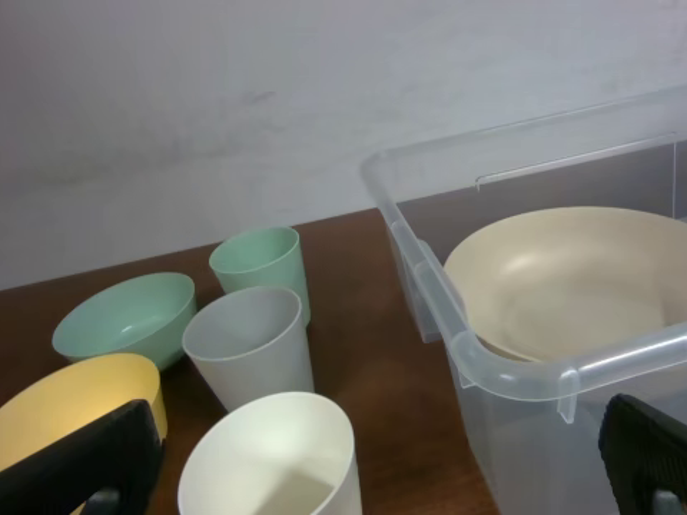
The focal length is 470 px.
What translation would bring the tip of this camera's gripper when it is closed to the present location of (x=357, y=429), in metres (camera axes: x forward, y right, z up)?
(0.221, 0.002, -0.083)

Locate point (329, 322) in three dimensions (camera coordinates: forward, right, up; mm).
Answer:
(430, -11, -60)

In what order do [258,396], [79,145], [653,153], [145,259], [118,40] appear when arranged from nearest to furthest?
[258,396]
[653,153]
[118,40]
[79,145]
[145,259]

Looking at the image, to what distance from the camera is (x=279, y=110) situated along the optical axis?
57.2 cm

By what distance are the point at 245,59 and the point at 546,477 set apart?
51.8 centimetres

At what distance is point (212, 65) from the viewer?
54.5cm

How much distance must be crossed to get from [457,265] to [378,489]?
17.4cm

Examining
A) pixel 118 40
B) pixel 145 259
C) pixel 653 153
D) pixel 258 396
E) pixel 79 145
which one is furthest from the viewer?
pixel 145 259

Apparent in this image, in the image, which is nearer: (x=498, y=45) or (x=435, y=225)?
(x=435, y=225)

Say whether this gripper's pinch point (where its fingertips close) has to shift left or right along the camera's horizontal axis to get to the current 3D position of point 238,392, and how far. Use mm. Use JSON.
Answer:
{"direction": "left", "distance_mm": 73}

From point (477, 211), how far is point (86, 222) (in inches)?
19.28

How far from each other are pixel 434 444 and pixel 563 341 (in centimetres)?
12.1

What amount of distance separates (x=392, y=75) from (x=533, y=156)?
0.242 m

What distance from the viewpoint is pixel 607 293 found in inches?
13.74

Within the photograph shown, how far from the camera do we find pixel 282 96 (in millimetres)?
565

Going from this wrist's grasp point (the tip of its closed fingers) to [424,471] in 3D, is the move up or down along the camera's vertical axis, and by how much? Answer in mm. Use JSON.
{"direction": "down", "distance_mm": 96}

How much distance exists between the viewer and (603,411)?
167 millimetres

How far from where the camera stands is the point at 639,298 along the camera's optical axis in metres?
0.332

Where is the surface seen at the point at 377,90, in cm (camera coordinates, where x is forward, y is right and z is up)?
(57.0, 4.2, 20.5)

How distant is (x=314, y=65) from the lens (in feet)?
1.811

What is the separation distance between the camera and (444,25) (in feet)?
1.777

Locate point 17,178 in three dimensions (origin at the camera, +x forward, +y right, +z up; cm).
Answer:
(58.7, -38.6, 9.5)

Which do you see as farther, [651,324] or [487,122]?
[487,122]

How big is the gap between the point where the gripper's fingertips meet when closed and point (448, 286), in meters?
0.117

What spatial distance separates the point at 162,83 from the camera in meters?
0.551

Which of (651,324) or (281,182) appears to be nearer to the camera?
(651,324)

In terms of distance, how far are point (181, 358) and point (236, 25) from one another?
365 millimetres
